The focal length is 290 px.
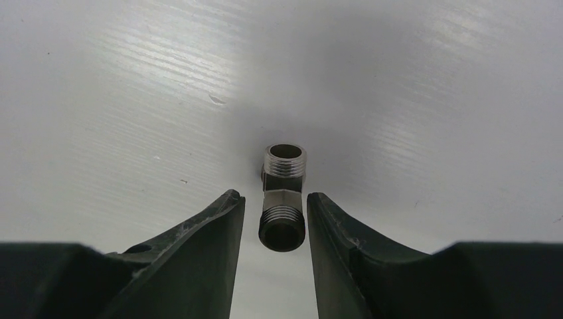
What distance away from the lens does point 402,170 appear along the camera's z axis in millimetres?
165

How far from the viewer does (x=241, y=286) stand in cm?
22.3

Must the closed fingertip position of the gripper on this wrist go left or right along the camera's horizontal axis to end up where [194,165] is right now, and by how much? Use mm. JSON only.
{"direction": "left", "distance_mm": 48}

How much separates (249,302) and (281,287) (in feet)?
0.106

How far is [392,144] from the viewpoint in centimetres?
15.7

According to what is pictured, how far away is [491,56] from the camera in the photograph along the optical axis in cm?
13.3

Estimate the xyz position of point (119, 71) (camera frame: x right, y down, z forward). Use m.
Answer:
(-0.080, -0.044, 0.143)

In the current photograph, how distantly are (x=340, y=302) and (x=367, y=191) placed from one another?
0.108 m

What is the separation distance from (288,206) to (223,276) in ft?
0.141

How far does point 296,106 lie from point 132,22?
0.284 feet

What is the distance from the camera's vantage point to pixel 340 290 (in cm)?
7.4

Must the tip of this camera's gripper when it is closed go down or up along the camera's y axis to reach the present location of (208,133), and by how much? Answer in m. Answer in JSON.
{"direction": "up", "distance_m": 0.032}

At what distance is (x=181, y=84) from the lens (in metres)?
0.145

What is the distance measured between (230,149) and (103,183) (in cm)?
8.7

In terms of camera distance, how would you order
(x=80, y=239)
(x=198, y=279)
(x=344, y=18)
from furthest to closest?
(x=80, y=239), (x=344, y=18), (x=198, y=279)

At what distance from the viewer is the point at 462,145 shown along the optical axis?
0.156m

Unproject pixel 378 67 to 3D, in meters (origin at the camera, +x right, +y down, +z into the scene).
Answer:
(0.048, -0.044, 0.137)

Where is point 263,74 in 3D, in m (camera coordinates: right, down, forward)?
(-0.008, -0.041, 0.141)

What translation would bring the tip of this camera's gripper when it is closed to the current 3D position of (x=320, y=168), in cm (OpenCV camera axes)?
(2.6, -1.2, 1.7)

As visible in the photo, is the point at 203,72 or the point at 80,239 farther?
the point at 80,239

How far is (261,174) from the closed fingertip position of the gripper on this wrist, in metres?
0.023

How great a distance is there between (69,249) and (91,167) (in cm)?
16.5

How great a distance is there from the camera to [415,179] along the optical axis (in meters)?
0.168

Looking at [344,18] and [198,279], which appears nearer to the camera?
[198,279]

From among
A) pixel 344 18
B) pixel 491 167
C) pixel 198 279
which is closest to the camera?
pixel 198 279

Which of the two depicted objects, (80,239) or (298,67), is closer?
(298,67)

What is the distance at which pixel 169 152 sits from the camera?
165 millimetres
